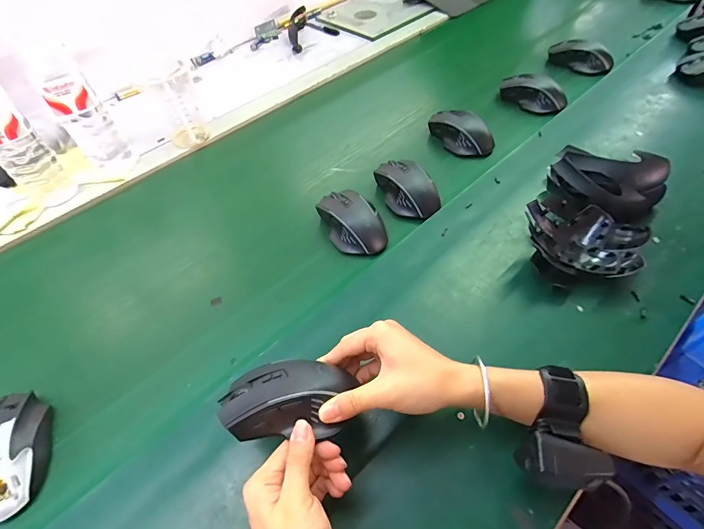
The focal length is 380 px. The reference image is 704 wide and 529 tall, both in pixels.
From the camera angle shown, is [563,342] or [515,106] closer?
[563,342]

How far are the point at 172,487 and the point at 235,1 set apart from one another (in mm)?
942

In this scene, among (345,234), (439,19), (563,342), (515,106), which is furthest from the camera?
(439,19)

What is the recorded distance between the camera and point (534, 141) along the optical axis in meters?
0.621

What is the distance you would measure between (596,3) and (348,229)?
3.991 ft

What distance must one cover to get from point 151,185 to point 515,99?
715 mm

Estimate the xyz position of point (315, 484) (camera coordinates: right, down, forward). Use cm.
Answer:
(-3.0, 17.9, 31.3)

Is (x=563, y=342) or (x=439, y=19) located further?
(x=439, y=19)

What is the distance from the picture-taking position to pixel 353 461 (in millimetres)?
357

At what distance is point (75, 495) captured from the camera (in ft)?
1.178

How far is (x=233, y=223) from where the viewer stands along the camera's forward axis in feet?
2.892

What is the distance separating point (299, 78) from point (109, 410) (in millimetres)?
687

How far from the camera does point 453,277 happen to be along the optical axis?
46.1 cm

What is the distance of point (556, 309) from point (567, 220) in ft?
0.437

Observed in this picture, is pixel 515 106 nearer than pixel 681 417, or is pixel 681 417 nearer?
pixel 681 417

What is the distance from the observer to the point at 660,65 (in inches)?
28.25

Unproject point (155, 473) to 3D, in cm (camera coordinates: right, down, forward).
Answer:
(-18.4, 19.6, 36.0)

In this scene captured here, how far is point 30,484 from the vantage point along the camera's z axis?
0.355 m

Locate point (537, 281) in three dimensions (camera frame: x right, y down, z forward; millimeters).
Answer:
(212, 20, 439)

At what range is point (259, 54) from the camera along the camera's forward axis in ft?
2.903

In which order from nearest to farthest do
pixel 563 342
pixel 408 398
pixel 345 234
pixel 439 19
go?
1. pixel 408 398
2. pixel 563 342
3. pixel 345 234
4. pixel 439 19

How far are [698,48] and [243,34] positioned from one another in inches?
36.77

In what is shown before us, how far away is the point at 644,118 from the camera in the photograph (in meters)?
0.632
